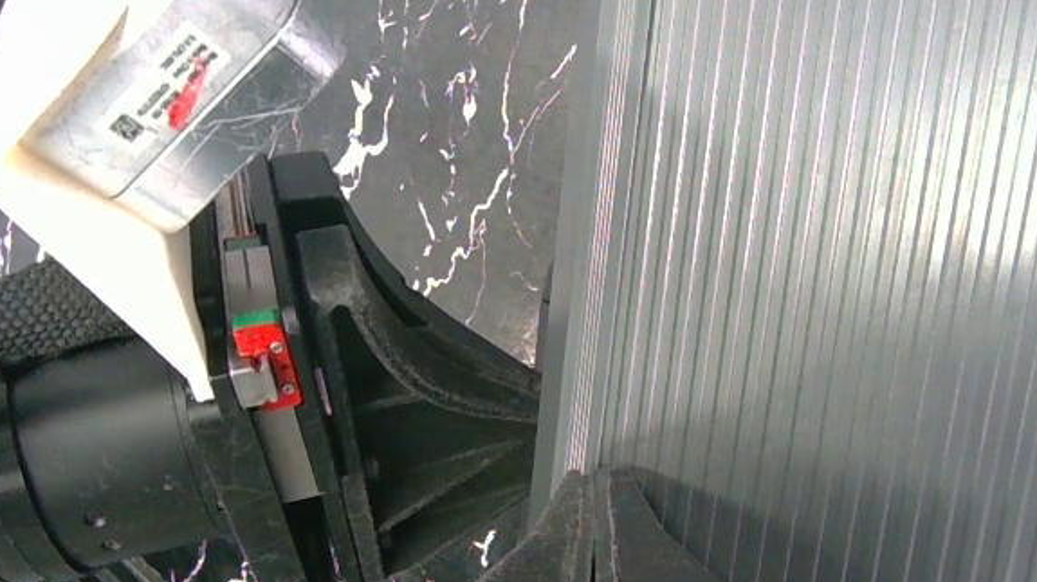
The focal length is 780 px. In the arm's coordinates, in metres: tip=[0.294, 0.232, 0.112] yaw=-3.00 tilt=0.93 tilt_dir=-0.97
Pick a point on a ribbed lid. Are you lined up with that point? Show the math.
Ribbed lid: at (962, 249)
Going straight down, the gripper lands at: (615, 477)
Offset right in the picture ≈ 0.062 m
Offset up in the picture ≈ 0.042 m
Picture right, in the arm's axes = (cos(yaw), sin(yaw)) = (cos(-3.00), sin(-3.00)) = (-0.990, -0.141)
Picture up, in the arm's axes = (-sin(yaw), cos(yaw)) = (0.141, -0.990)
Move = offset right · picture right + offset up · picture up = 0.062 · (-0.990, -0.141) + 0.042 · (0.141, -0.990) = (-0.055, -0.050) m
New position = tip + move = (0.294, 0.232) + (-0.055, -0.050) = (0.239, 0.182) m
Length of the move = √((-0.055)² + (-0.050)²) = 0.074 m
Lined up (within 0.02 m)? 0.074 ≥ 0.02, so no
